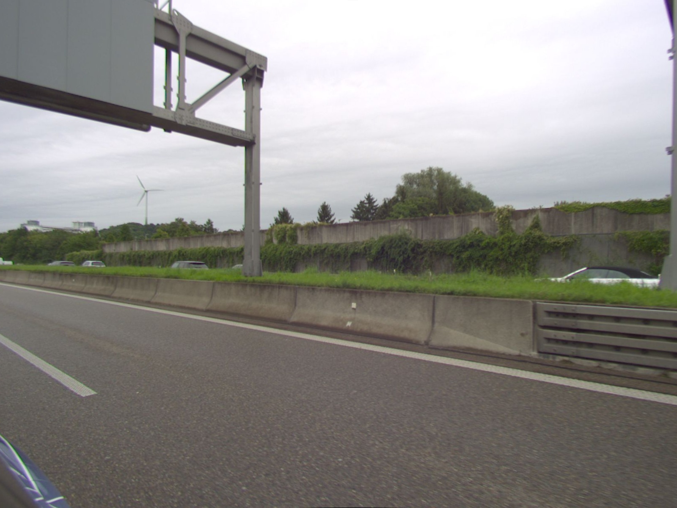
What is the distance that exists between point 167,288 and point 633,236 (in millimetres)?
30898

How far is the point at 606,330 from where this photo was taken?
2469 millimetres

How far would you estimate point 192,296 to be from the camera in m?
12.4

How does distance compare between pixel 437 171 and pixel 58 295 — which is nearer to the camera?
pixel 58 295

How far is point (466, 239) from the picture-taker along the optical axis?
36.8 metres

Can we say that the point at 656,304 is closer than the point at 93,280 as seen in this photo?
Yes

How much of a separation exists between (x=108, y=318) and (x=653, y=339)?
1147cm

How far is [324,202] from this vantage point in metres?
74.3

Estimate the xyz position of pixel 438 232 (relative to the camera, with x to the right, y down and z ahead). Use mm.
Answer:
(9556, -2018, 40070)

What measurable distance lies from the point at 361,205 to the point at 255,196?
5530cm

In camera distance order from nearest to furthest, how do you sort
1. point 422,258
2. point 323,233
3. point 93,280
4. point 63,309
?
point 63,309
point 93,280
point 422,258
point 323,233

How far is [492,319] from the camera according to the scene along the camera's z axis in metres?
6.19

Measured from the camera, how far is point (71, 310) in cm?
1284

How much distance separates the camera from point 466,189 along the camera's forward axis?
59137 millimetres

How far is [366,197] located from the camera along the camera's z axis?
230ft

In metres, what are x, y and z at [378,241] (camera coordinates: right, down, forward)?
(4.20, -1.34, 43.90)

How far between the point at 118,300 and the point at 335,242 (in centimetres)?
3467

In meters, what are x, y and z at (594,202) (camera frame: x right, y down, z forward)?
(19.64, -3.82, 31.63)

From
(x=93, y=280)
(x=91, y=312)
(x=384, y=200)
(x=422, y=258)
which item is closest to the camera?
(x=91, y=312)

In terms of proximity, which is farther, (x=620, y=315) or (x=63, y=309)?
(x=63, y=309)

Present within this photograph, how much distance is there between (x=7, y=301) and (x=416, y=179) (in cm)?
6523

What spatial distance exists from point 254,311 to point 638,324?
862 cm

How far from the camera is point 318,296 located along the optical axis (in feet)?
28.8
